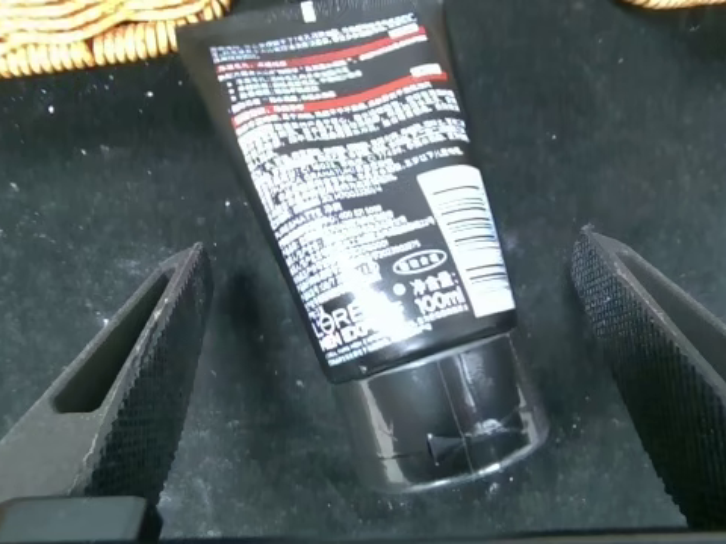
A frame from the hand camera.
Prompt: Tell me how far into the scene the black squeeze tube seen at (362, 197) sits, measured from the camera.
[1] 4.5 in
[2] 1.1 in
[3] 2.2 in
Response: [1]

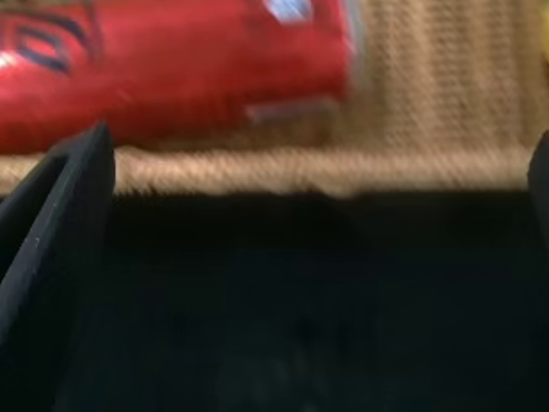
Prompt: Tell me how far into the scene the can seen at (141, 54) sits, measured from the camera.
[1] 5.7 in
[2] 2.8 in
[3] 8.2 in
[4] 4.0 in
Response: [3]

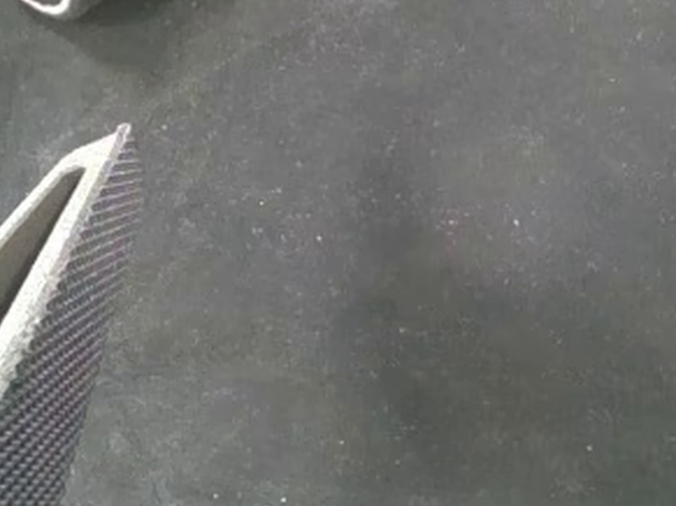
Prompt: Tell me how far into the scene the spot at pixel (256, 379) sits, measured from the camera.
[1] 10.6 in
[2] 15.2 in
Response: [1]

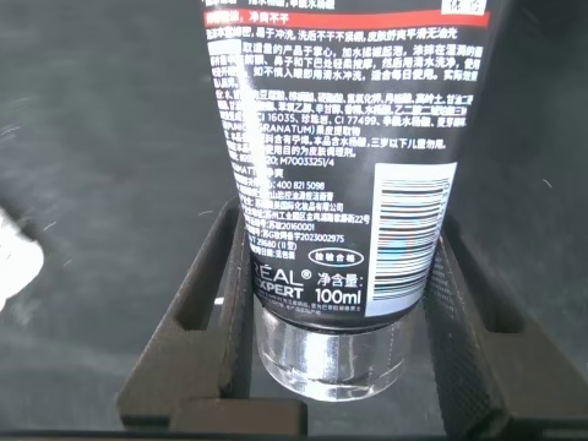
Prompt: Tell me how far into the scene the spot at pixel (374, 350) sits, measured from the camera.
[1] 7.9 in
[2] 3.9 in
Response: [2]

